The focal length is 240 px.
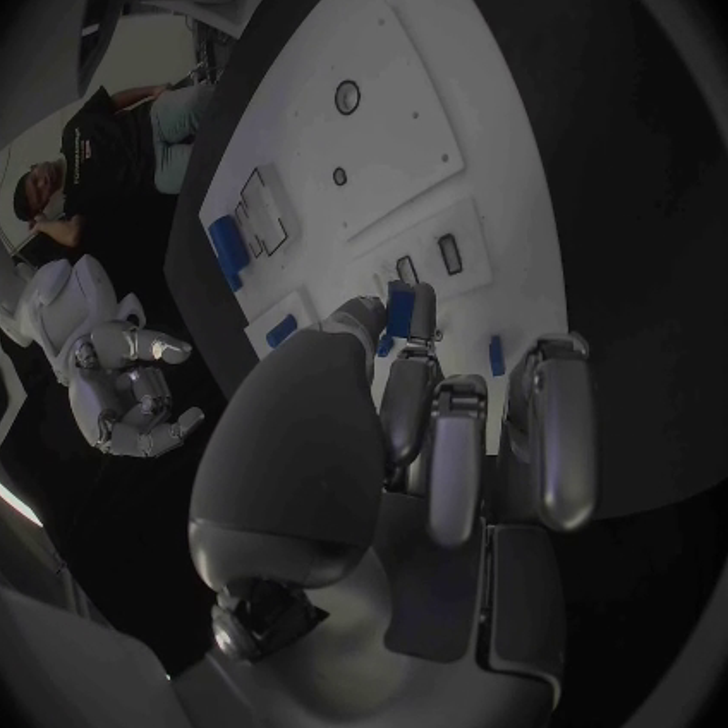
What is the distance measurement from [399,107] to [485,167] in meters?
0.066

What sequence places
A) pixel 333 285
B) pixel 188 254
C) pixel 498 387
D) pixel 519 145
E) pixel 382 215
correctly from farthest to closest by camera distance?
pixel 188 254
pixel 333 285
pixel 498 387
pixel 382 215
pixel 519 145

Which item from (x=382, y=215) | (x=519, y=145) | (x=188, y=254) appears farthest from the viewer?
(x=188, y=254)

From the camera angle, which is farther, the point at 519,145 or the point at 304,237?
the point at 304,237

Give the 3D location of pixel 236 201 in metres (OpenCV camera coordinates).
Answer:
(-0.157, -0.158, 0.233)

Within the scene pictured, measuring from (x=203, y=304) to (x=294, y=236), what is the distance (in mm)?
328

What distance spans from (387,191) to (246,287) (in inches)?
9.25

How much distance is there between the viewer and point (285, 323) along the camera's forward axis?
24.9 cm

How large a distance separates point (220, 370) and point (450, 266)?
0.546m

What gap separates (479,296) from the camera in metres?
0.164

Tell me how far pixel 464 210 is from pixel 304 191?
142 mm

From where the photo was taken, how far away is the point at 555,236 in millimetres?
116

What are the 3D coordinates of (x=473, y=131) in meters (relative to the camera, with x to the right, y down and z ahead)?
(0.071, -0.120, 0.112)

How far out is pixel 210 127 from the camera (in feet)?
0.657

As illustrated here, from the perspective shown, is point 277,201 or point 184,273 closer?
point 277,201

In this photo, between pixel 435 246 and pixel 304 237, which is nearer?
pixel 435 246

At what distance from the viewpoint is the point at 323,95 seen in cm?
13.1

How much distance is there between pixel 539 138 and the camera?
9.4 centimetres

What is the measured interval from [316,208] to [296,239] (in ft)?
0.131

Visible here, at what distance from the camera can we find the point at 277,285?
265mm

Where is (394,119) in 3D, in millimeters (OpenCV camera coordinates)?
(21, -133, 123)

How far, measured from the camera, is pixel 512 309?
0.155m

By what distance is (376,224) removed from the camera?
0.175 m
